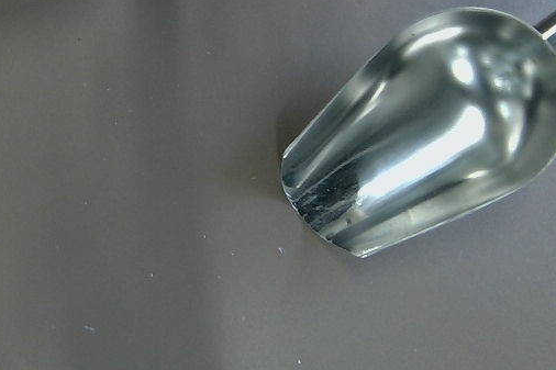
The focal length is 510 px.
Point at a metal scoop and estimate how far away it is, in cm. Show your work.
Location: (430, 127)
Edge pixels: (397, 35), (472, 211)
Span in pixels = √((472 - 397)² + (211 - 35)²) = 191 px
Real span ≈ 10.2 cm
Distance = focal length × real span / span in pixels = 510 × 10.2 / 191 = 27.2 cm
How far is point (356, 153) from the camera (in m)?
0.278
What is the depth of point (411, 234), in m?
0.278
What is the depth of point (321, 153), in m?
0.281
